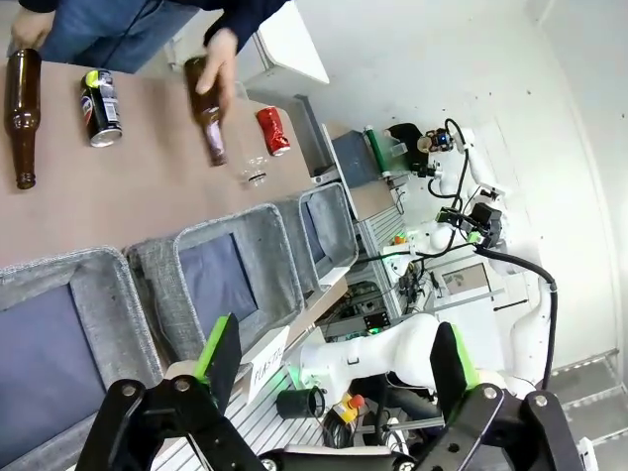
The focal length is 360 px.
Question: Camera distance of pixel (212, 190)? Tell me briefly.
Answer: From the viewpoint of this photo, pixel (212, 190) is 68.8 cm away.

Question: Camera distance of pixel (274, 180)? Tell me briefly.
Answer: From the viewpoint of this photo, pixel (274, 180) is 91.1 cm away.

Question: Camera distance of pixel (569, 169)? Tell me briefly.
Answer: From the viewpoint of this photo, pixel (569, 169) is 251.8 cm away.

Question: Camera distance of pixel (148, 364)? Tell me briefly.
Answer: From the viewpoint of this photo, pixel (148, 364) is 37.0 cm away.

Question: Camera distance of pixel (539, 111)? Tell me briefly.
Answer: From the viewpoint of this photo, pixel (539, 111) is 252.8 cm away.

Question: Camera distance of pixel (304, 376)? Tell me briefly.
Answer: From the viewpoint of this photo, pixel (304, 376) is 96.3 cm away.

